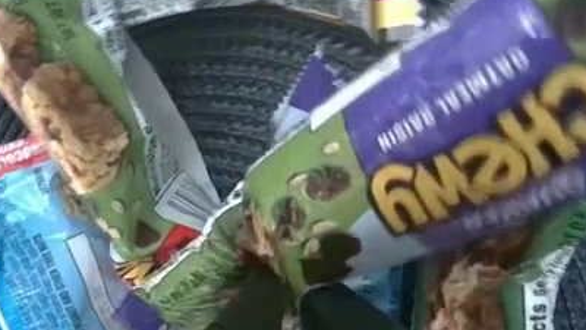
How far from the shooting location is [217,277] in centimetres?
10.8

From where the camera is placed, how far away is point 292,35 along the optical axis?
0.396 feet

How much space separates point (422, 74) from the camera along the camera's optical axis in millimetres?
77

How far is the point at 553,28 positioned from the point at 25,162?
114 mm

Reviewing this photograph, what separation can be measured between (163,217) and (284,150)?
0.040 meters

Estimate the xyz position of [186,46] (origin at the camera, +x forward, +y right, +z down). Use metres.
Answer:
(0.130, -0.029, -0.032)

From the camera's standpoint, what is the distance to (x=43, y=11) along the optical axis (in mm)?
98

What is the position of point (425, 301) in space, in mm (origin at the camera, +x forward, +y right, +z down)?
(104, 28, 29)

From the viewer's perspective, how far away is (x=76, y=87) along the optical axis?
104 mm

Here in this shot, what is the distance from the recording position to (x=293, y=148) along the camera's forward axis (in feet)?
0.301

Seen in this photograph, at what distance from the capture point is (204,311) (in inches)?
4.40

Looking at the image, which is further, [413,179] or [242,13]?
[242,13]

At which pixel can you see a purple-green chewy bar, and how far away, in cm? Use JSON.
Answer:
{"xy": [459, 153], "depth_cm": 7.5}

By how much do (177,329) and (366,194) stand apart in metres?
0.065

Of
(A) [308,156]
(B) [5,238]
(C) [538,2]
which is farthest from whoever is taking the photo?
(B) [5,238]

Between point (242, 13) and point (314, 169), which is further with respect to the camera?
point (242, 13)

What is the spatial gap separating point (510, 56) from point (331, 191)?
1.33 inches

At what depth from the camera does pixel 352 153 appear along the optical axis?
0.083 m
